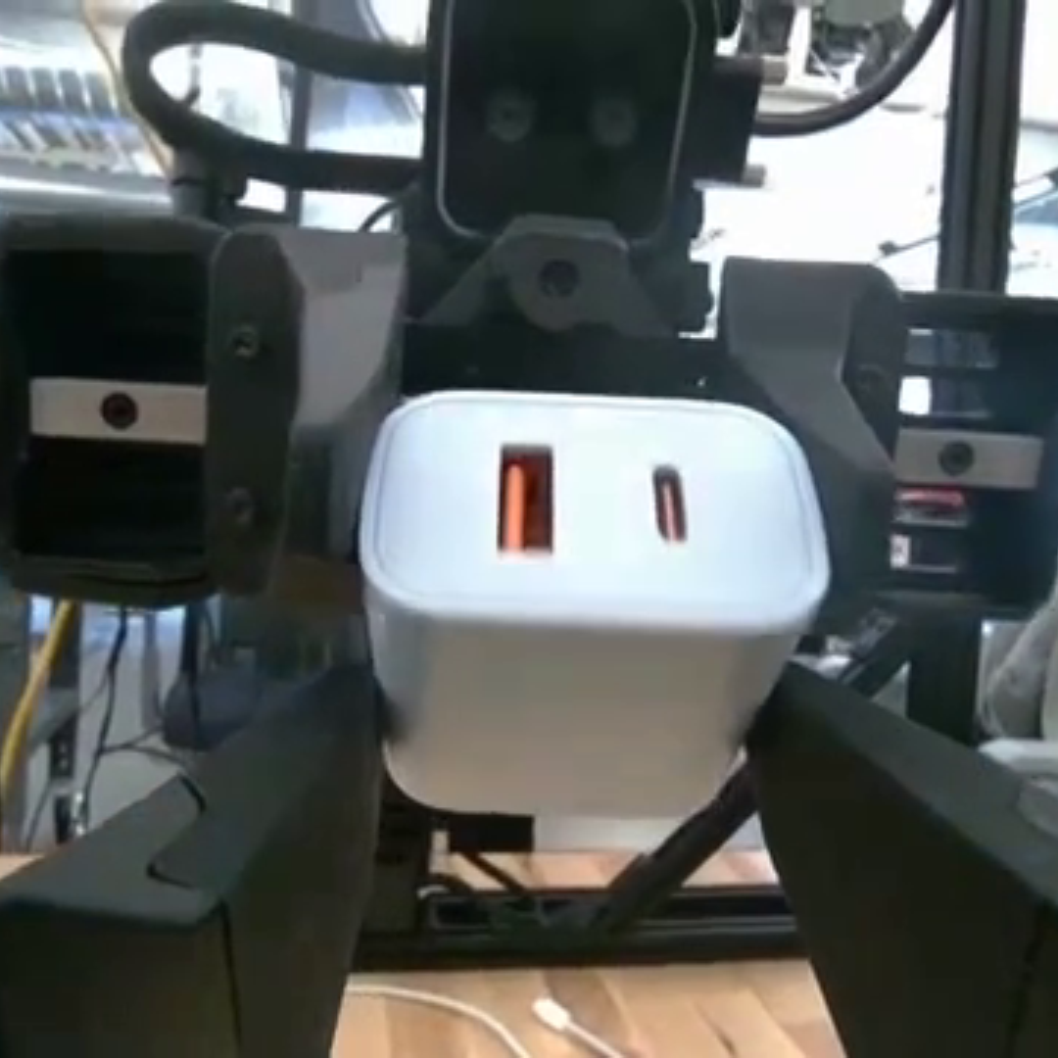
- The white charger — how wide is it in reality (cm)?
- 3.9 centimeters.
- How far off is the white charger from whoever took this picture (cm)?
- 8.2 centimeters.
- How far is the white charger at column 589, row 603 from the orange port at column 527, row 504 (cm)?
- 1.3 centimeters.
